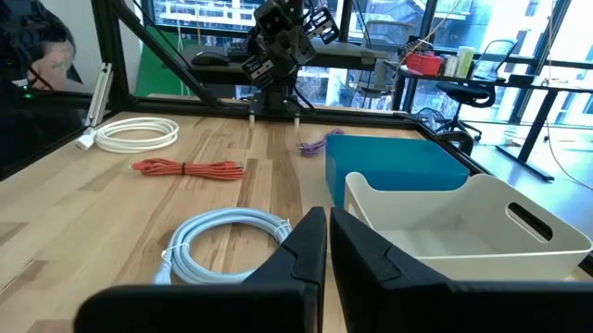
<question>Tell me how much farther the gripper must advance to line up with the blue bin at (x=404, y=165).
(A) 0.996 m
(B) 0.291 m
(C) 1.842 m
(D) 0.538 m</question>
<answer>(B) 0.291 m</answer>
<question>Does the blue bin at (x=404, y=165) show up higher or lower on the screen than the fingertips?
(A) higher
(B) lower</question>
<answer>(A) higher</answer>
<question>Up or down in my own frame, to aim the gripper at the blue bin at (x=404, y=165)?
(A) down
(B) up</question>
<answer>(A) down</answer>
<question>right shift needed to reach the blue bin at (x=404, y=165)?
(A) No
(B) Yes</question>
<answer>(B) Yes</answer>
